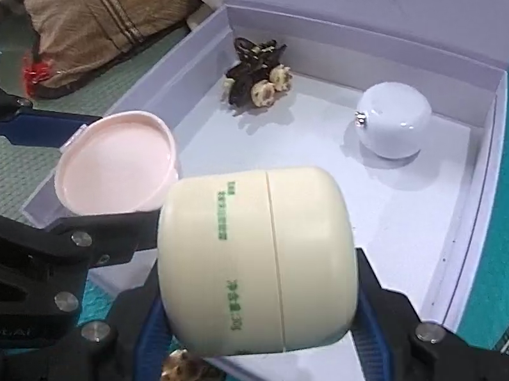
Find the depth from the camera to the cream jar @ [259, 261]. 8.9 cm
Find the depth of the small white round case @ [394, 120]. 22.5 cm
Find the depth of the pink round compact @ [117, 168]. 16.2 cm
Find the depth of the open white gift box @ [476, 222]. 16.9 cm
